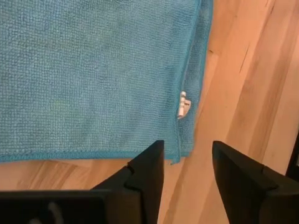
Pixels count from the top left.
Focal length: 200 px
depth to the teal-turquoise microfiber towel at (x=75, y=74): 16 centimetres
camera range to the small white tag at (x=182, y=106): 19 centimetres
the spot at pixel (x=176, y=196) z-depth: 20 centimetres
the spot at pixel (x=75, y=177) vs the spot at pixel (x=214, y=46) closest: The spot at pixel (x=75, y=177)
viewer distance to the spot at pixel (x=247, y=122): 23 centimetres
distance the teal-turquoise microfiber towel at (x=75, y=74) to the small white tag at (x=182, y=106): 10 centimetres
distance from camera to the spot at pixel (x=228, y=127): 22 centimetres
